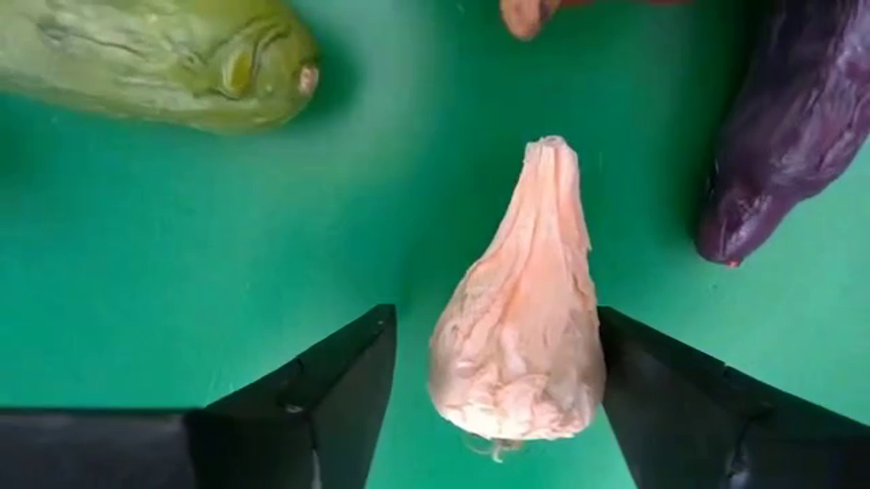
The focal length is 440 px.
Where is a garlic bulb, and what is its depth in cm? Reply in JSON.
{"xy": [514, 347], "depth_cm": 8.6}
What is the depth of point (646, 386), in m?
0.072
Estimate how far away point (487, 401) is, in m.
0.086
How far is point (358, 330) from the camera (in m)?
0.090
